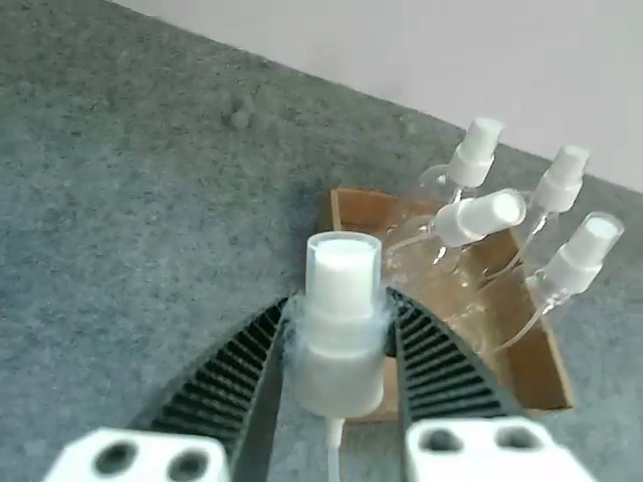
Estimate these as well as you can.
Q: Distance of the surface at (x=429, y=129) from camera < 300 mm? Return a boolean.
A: false
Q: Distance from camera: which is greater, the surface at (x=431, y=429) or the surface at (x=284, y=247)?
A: surface at (x=284, y=247)
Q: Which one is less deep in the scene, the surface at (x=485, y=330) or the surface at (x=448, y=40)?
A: surface at (x=485, y=330)
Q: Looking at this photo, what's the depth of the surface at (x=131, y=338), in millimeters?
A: 267
